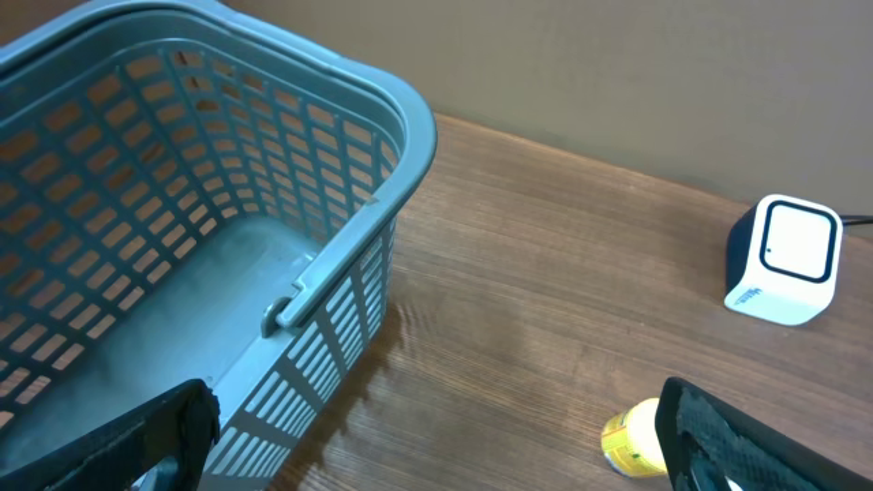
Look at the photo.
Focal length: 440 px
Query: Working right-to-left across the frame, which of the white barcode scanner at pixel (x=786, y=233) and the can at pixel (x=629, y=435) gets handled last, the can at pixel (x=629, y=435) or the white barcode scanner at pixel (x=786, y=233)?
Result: The can
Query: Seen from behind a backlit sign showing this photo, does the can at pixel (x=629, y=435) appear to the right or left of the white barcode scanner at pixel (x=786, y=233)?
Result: Right
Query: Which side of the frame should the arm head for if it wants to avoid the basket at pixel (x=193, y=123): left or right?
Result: Right
